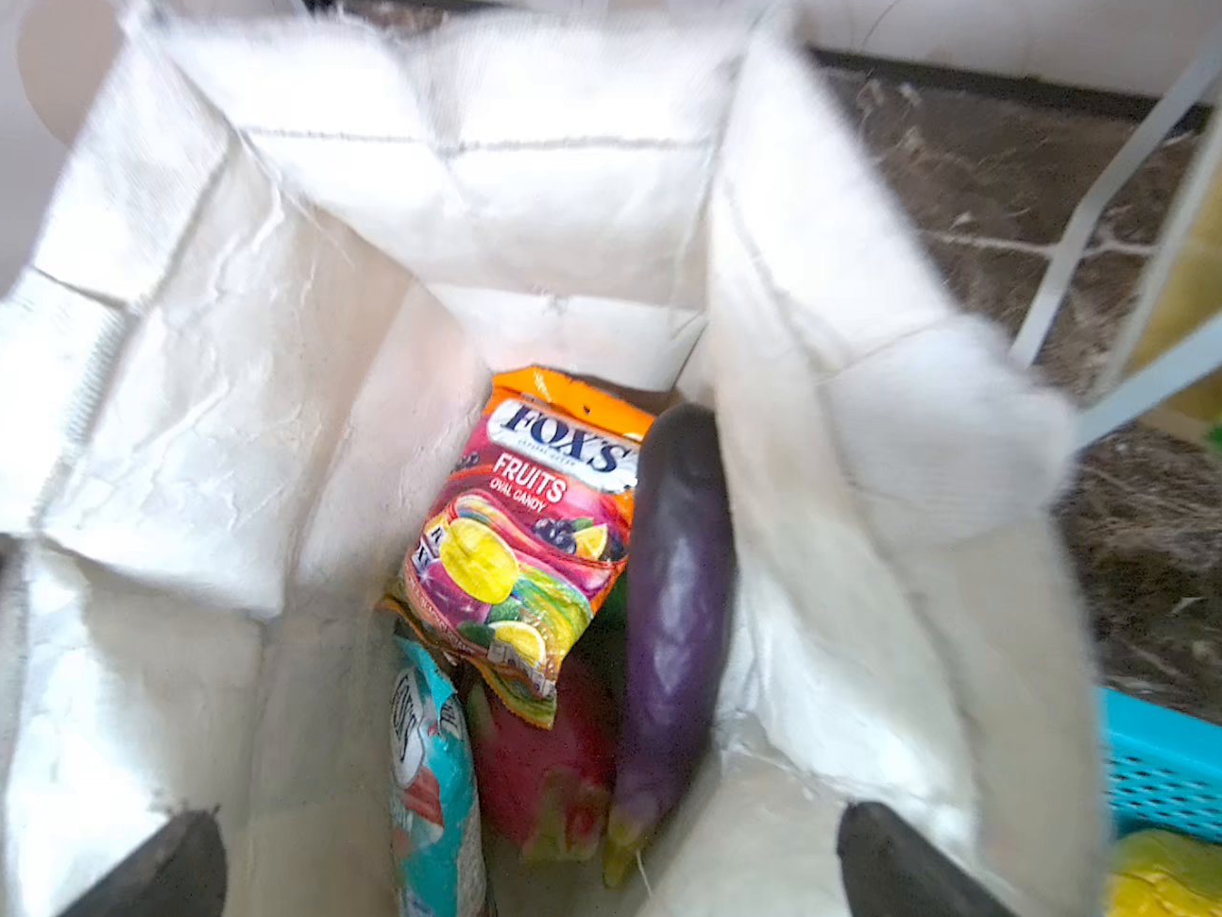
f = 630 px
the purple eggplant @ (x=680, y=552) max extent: 18 centimetres
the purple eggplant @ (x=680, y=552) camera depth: 26 centimetres
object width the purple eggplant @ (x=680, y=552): 4 centimetres
